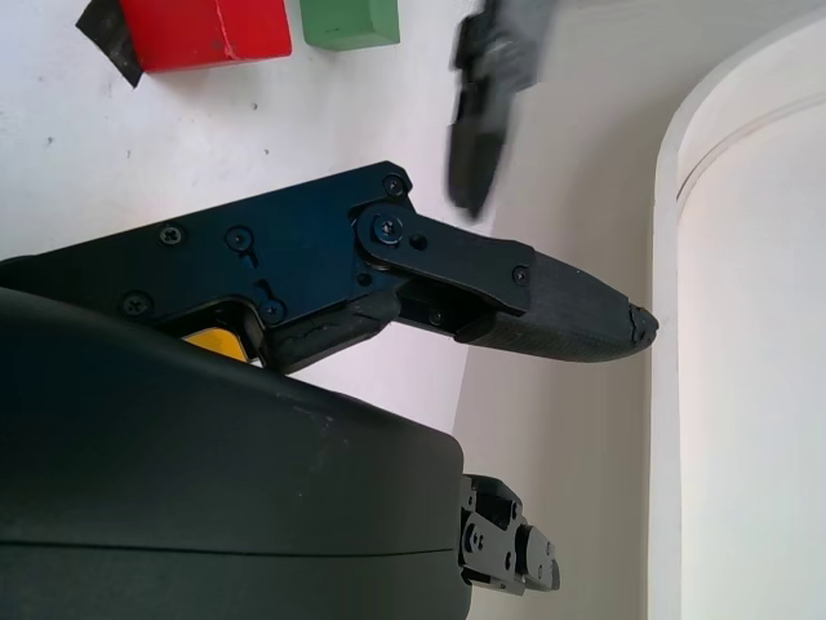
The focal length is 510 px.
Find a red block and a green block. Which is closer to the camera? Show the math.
Red block: at (176, 32), depth ≈ 20.0 cm
Green block: at (337, 25), depth ≈ 30.1 cm
Comparison: 20.0 < 30.1
Answer: red block
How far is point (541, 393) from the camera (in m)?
0.69
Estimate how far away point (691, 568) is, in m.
0.58
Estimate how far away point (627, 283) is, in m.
0.69
